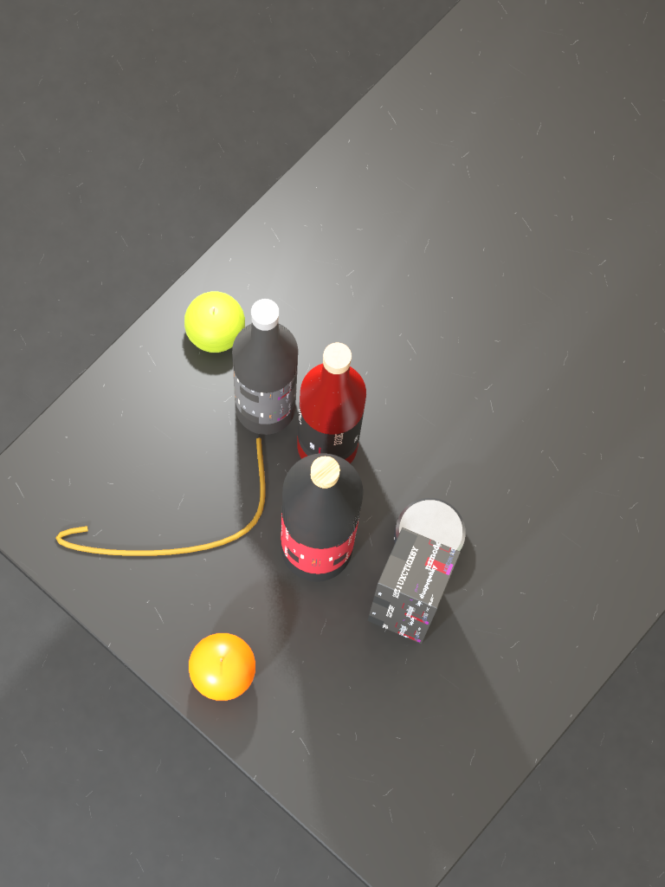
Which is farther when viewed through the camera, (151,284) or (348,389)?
(151,284)

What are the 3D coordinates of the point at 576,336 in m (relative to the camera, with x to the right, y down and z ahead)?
(0.314, -0.138, 2.077)

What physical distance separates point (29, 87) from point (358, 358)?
1.178 m

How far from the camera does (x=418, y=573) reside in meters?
1.769

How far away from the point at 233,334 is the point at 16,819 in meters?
0.960

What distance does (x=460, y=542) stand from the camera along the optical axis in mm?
1947

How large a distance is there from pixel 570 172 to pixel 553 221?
0.076 m

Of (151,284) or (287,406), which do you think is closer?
(287,406)

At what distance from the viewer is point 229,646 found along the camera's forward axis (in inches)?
73.34

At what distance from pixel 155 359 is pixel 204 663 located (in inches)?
16.29

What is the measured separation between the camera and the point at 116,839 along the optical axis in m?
2.513

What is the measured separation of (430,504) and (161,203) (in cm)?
111.6

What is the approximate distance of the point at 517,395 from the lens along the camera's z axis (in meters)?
2.048

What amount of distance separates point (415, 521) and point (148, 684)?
0.374m

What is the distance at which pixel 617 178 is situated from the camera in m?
2.152

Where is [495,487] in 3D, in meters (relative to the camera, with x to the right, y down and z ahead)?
(0.203, 0.054, 2.008)

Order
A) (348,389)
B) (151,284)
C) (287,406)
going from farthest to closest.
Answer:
(151,284)
(287,406)
(348,389)

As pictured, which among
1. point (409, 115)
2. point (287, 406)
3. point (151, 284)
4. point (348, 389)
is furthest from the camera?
point (151, 284)

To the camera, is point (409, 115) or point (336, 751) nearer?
point (336, 751)

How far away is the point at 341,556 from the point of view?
6.173 feet

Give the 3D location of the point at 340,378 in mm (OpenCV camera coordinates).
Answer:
(9, -71, 1758)

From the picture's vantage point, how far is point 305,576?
1.946 metres

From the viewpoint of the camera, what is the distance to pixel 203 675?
185.4 cm
